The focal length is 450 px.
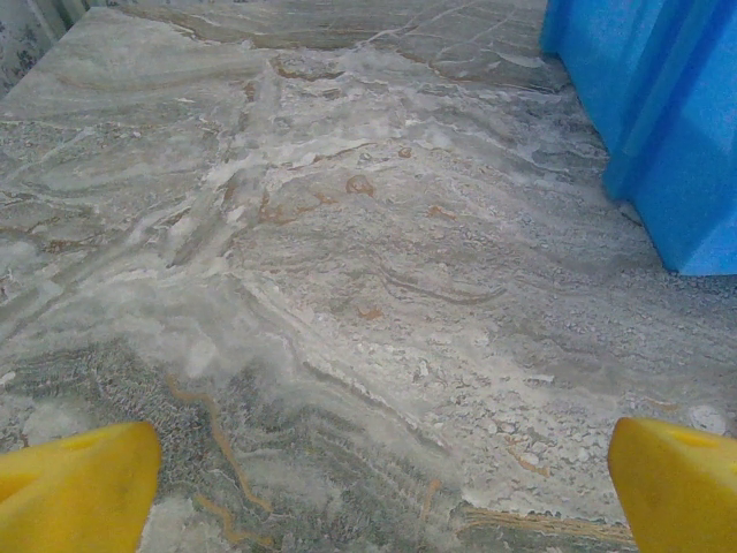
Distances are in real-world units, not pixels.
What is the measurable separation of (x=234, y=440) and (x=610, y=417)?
0.412 ft

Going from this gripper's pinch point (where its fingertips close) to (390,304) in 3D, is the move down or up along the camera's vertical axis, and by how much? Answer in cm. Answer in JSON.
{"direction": "up", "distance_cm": 2.4}

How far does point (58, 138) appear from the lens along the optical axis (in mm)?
258

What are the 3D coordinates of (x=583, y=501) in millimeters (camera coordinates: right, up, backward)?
(63, -68, -135)

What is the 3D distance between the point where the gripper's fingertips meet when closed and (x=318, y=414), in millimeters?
66

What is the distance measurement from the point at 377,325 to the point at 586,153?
148 mm

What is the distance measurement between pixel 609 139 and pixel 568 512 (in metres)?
0.169

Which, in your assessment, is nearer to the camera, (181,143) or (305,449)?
(305,449)

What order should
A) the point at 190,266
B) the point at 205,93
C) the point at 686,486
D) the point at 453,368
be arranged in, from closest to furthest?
1. the point at 686,486
2. the point at 453,368
3. the point at 190,266
4. the point at 205,93

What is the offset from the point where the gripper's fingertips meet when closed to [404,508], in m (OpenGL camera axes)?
(0.008, -0.035, -0.042)

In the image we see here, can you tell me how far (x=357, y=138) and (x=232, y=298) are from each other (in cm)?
11.6

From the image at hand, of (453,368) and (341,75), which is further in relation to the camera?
(341,75)

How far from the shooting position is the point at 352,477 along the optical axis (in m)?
0.141

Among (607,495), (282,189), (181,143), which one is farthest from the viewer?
(181,143)

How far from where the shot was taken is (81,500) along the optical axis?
2.82 inches

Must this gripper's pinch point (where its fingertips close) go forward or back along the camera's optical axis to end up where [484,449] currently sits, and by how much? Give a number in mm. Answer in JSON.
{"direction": "forward", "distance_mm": 52}

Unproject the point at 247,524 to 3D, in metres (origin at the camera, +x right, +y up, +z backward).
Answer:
(-0.038, -0.074, -0.134)

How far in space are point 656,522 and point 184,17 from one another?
0.418m

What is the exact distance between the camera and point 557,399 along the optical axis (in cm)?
15.4

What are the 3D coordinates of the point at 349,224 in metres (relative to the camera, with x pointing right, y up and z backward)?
(-0.011, 0.024, -0.208)

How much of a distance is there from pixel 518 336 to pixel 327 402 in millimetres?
74

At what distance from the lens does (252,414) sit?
0.155 meters

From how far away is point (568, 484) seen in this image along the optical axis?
13.8 cm

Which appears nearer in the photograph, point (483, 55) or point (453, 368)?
point (453, 368)

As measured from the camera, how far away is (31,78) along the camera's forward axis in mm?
301

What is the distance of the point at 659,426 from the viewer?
0.269 ft

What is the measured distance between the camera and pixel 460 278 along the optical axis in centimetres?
18.7
